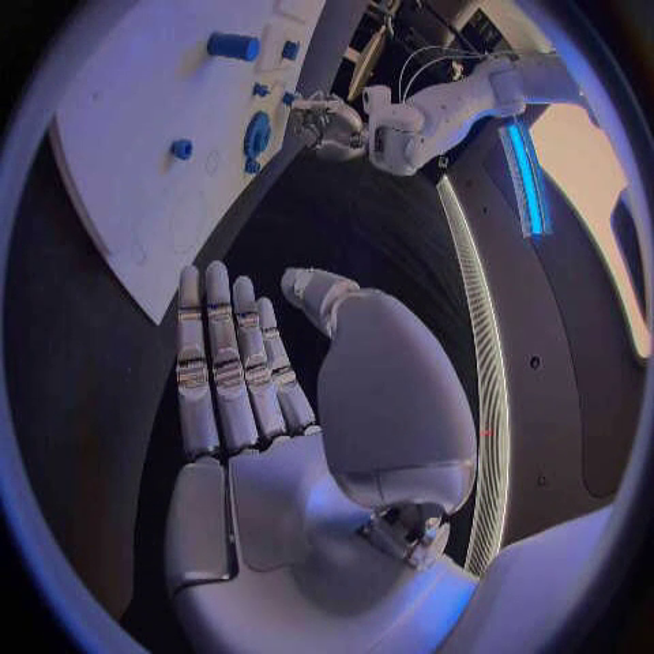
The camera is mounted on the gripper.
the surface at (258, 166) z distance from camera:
24.9 centimetres
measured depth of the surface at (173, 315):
21.9 centimetres
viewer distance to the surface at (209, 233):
22.8 centimetres
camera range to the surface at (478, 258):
161.7 centimetres
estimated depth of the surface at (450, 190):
218.6 centimetres
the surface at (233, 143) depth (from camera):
17.6 centimetres
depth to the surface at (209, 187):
17.6 centimetres
